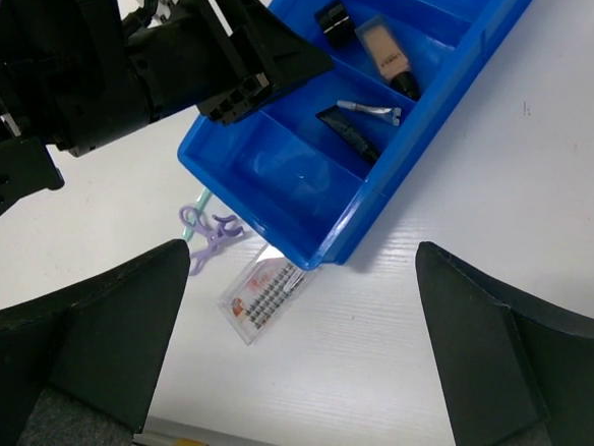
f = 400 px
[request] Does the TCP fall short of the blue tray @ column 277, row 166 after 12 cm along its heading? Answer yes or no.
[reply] Yes
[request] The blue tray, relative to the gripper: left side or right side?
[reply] Left
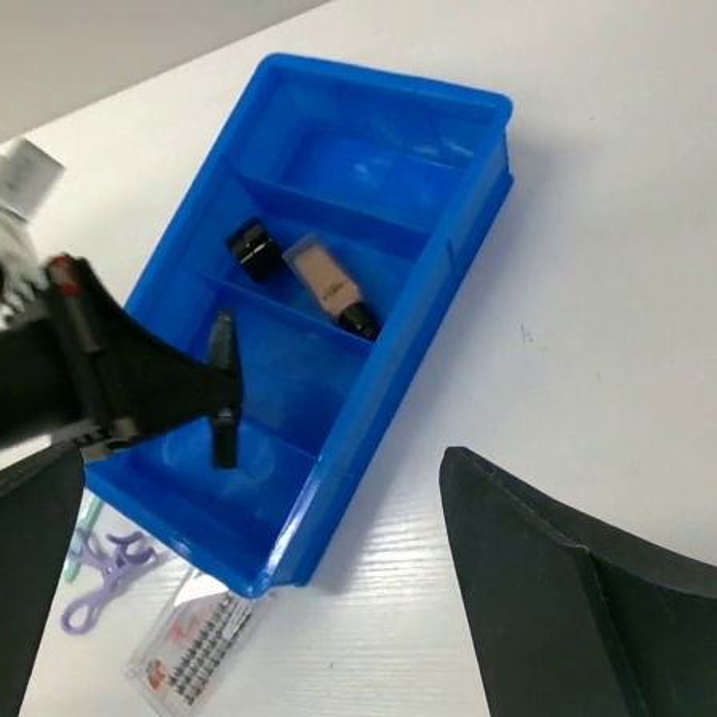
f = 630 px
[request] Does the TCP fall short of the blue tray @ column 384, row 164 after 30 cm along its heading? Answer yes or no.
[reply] Yes
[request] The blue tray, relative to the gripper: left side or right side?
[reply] Right
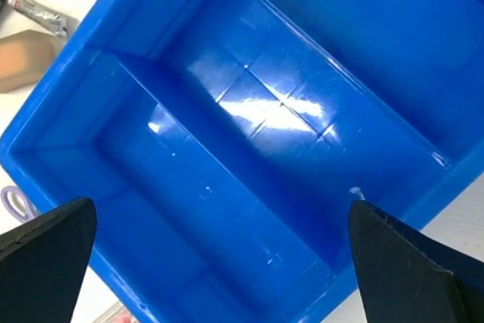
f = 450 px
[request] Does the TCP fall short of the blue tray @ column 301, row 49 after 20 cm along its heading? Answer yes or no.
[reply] No
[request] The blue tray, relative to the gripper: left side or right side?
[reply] Right
